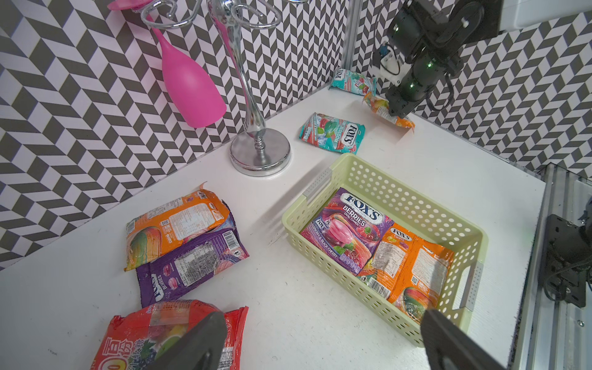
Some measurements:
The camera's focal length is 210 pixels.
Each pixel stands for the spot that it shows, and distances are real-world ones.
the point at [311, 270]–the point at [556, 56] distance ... 70.9 centimeters.
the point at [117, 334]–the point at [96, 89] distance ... 34.0 centimeters.
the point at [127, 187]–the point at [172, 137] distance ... 13.2 centimeters.
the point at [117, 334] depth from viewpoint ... 25.5 centimeters.
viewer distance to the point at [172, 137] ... 44.8 centimeters.
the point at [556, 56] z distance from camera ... 47.3 centimeters.
